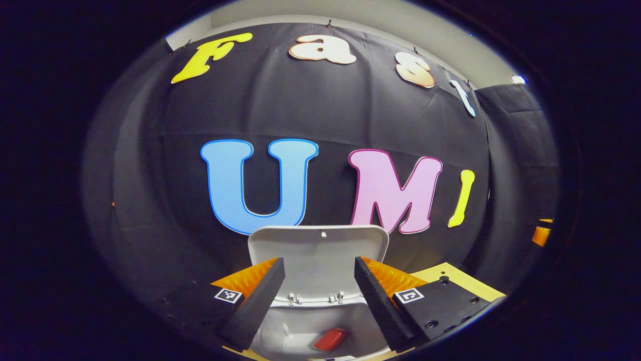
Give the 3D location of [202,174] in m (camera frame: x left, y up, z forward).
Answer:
(0.342, 0.034, 0.373)

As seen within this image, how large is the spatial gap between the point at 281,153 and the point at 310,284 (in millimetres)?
343

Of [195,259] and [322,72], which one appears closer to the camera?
[322,72]

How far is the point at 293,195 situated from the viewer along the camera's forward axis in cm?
42.3

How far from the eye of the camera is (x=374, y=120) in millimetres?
421

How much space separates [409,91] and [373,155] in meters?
0.34

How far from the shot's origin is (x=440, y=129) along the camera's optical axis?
0.45 m

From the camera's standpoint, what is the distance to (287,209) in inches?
16.87

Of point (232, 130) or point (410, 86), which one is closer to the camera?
point (232, 130)

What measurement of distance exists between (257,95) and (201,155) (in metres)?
0.25

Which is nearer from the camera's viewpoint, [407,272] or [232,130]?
[232,130]

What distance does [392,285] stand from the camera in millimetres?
79

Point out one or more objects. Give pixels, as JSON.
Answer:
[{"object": "pop can", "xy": [331, 339]}, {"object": "open garbage bin", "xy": [305, 329]}]

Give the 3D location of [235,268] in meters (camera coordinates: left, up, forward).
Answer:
(0.318, -0.355, 0.463)

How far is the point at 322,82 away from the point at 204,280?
1.00m

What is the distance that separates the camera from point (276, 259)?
13.4 cm

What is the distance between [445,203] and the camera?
493 millimetres

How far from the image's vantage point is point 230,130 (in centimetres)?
36.7
